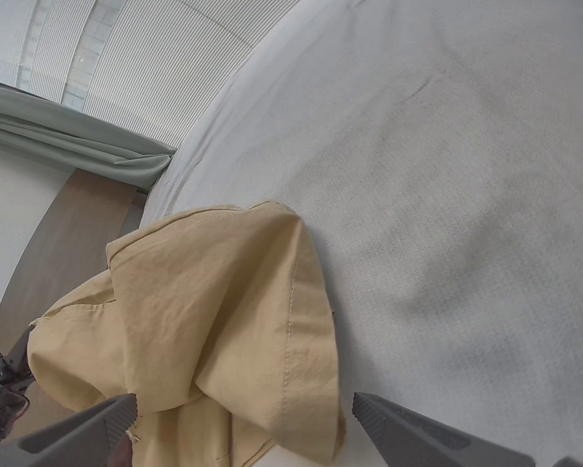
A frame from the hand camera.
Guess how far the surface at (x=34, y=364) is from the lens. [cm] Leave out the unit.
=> 12.2
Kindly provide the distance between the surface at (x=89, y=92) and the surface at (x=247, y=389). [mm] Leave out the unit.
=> 1527
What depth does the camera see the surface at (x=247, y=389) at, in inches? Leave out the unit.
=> 3.5
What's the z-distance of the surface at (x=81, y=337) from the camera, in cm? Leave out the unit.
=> 15.2
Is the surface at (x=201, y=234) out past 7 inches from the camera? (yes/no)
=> no
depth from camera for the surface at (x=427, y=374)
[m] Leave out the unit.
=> 0.087
